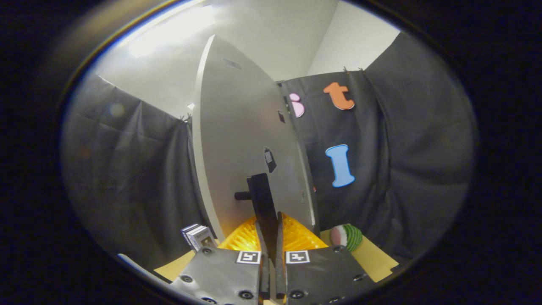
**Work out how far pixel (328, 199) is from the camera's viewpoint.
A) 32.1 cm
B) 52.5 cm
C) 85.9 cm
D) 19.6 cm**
C)

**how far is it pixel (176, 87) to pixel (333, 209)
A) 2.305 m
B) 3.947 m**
A)

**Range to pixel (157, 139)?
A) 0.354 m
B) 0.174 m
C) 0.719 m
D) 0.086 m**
C)

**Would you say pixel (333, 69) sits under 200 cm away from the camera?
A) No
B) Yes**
B)

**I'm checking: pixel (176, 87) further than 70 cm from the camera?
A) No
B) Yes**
B)

